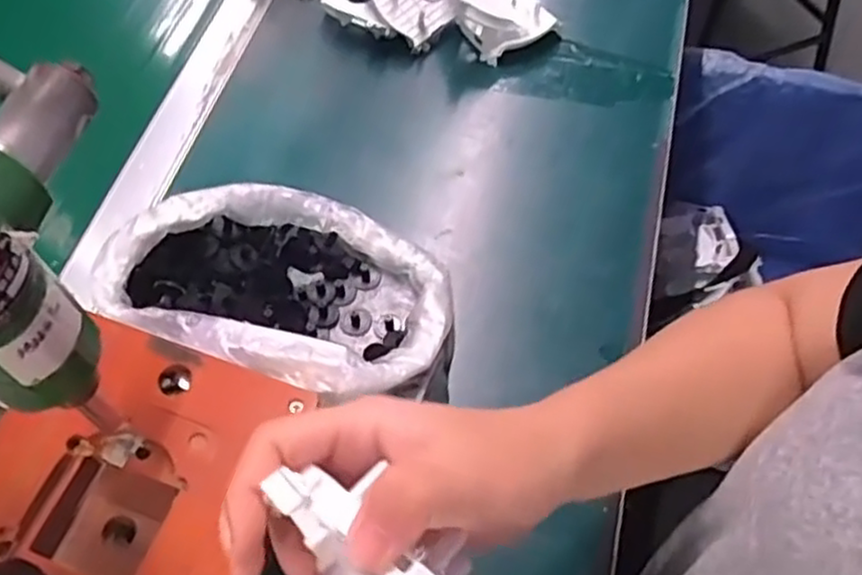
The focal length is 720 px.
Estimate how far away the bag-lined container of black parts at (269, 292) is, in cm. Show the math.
Endpoints: (113, 235), (450, 362)
Physical size ≈ 22.9 cm
Size in the image = sqrt((450 - 113)^2 + (362 - 235)^2) = 360 px
Depth = focal length * physical size / size in the image = 720 * 22.9 / 360 = 45.8 cm
